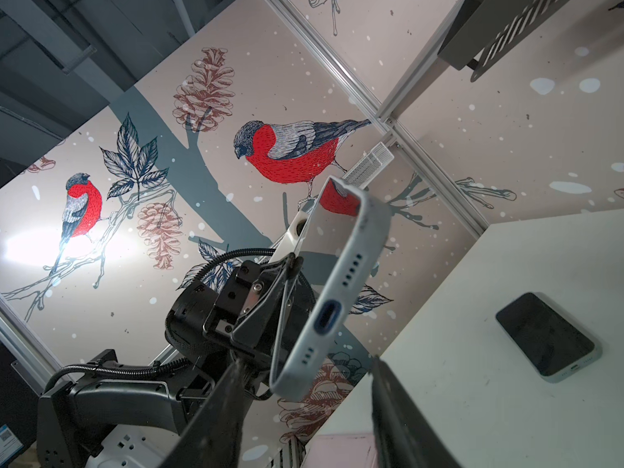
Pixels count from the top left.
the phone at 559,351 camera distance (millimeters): 365
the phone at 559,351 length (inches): 5.4
